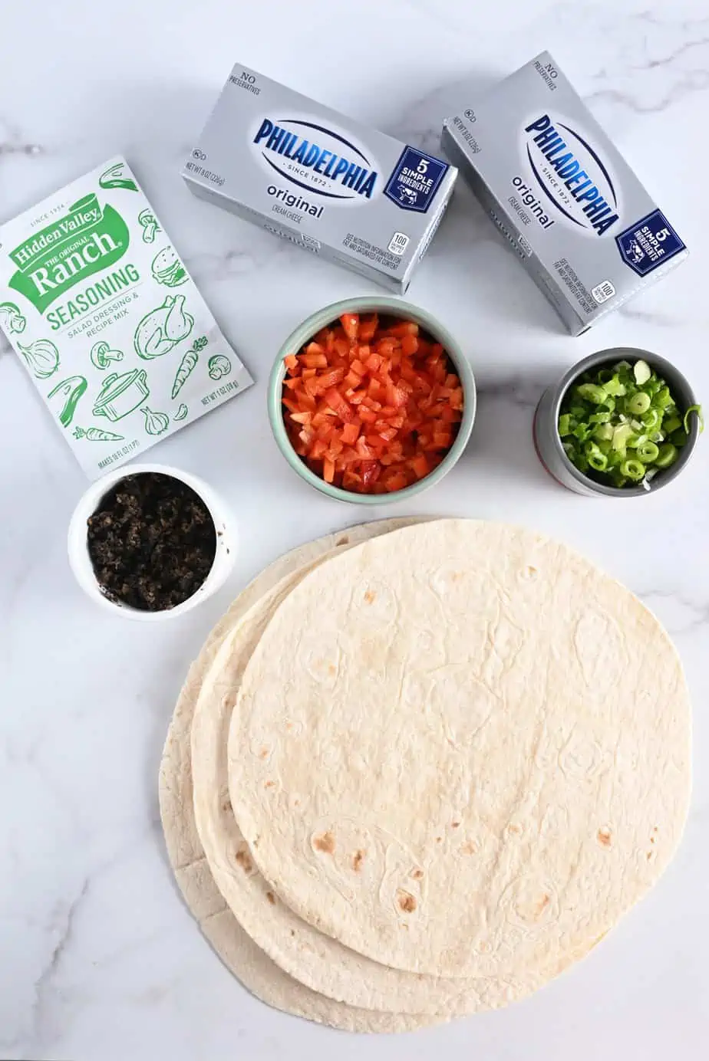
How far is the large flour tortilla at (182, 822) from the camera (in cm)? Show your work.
Edges: (365, 522), (368, 1035)
True span ≈ 28.2 cm
Span in pixels = √((368 - 365)² + (1035 - 522)²) = 513 px
Focal length ≈ 1080 px
Distance = focal length × true span / span in pixels = 1080 × 28.2 / 513 = 59.4 cm
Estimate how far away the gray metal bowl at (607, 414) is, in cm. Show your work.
Edges: (532, 422), (702, 422)
True span ≈ 8.3 cm
Span in pixels = 702 - 532 = 170 px
Distance = focal length × true span / span in pixels = 1080 × 8.3 / 170 = 52.7 cm
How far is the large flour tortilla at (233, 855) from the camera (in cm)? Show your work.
Edges: (252, 605), (497, 1007)
True span ≈ 24.9 cm
Span in pixels = √((497 - 252)² + (1007 - 605)²) = 471 px
Distance = focal length × true span / span in pixels = 1080 × 24.9 / 471 = 57.1 cm
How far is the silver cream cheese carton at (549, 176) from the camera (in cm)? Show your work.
Edges: (489, 90), (633, 297)
True span ≈ 12.6 cm
Span in pixels = √((633 - 489)² + (297 - 90)²) = 252 px
Distance = focal length × true span / span in pixels = 1080 × 12.6 / 252 = 54.0 cm
